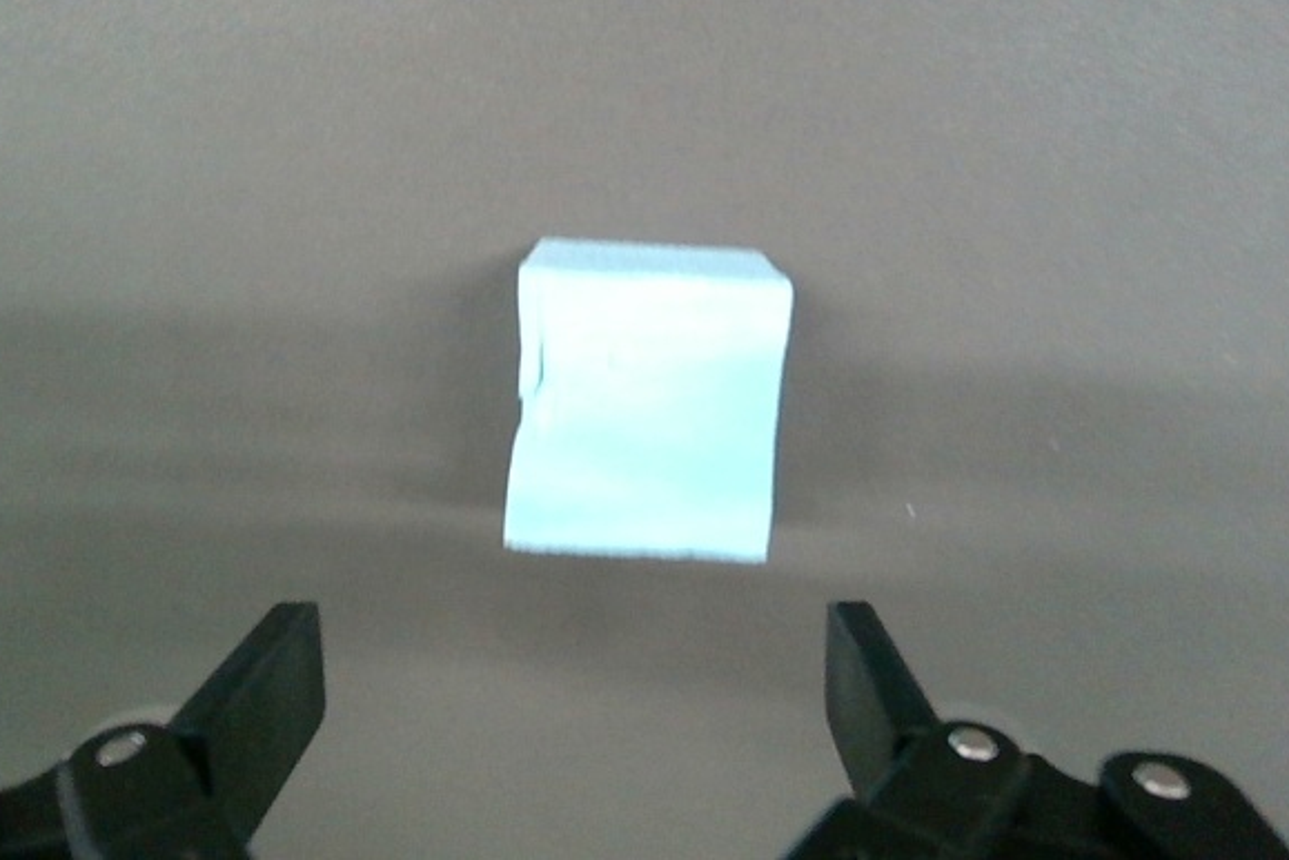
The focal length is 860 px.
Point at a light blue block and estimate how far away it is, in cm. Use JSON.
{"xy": [655, 346], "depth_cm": 18.7}
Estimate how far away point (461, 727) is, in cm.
26.0
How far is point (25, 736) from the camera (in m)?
0.256
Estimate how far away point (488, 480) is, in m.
0.244
